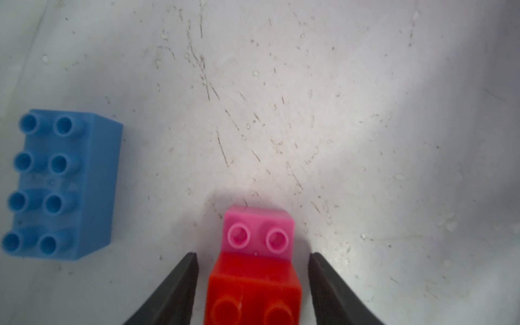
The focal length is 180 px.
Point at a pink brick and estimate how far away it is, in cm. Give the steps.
Pixel: (259, 230)
Endpoints: (223, 228), (293, 236)
Apparent size = √((293 − 223)² + (236 − 228)²) = 70 px
True size ≈ 3.2 cm
Depth = focal length × true size / apparent size = 180 × 3.2 / 70 = 8.2 cm
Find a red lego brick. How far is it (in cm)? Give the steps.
Pixel: (253, 286)
Endpoints: (208, 287), (301, 296)
Apparent size = √((301 − 208)² + (296 − 287)²) = 93 px
True size ≈ 3.5 cm
Depth = focal length × true size / apparent size = 180 × 3.5 / 93 = 6.8 cm
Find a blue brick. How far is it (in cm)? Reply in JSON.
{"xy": [60, 203], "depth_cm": 8.0}
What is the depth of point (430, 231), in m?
0.096
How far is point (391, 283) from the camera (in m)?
0.095
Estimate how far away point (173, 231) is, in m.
0.098
